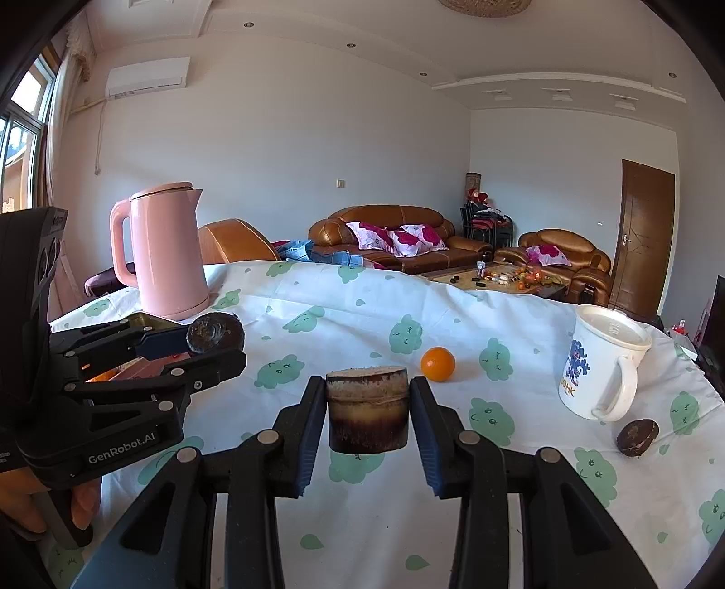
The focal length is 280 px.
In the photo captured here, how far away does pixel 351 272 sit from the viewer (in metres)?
0.44

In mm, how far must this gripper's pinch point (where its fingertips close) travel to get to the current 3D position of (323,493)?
95

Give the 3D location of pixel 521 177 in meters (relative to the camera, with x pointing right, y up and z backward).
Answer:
(2.387, 2.065, -3.414)

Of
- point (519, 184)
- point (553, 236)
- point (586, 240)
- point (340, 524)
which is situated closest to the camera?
point (340, 524)

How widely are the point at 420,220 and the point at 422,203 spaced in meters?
0.55

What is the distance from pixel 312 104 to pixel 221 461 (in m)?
3.19

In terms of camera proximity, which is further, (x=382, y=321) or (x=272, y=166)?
(x=272, y=166)

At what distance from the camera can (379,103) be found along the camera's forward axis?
272.4 centimetres

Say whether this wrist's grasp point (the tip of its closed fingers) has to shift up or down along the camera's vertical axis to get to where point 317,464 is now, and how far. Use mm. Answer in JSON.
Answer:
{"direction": "down", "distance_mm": 76}

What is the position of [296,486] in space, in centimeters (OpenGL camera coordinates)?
(-1.8, -4.6, -6.1)

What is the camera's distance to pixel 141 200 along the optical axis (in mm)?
312

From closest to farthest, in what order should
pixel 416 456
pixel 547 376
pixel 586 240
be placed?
pixel 416 456
pixel 547 376
pixel 586 240

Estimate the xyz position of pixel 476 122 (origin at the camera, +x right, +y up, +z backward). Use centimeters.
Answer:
(190.0, 324.6, -367.4)

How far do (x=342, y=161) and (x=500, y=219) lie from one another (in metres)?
2.39

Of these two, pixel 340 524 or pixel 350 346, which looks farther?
pixel 350 346

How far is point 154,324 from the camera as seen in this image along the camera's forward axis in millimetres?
311

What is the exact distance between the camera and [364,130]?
2760mm

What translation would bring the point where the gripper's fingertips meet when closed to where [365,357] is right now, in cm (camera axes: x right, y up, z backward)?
(-0.2, -1.5, -18.5)

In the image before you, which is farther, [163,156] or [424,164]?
[424,164]

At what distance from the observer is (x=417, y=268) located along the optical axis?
248.6 centimetres

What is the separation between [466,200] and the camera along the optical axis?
3873mm

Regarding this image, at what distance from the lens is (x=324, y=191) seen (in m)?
2.75

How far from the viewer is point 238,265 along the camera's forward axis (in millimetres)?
505

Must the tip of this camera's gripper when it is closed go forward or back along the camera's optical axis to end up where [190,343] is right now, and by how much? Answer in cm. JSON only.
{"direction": "forward", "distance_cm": 2.0}

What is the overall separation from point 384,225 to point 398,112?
5.480 feet

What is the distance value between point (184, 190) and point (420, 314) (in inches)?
16.65

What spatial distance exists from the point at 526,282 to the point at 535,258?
1463 mm
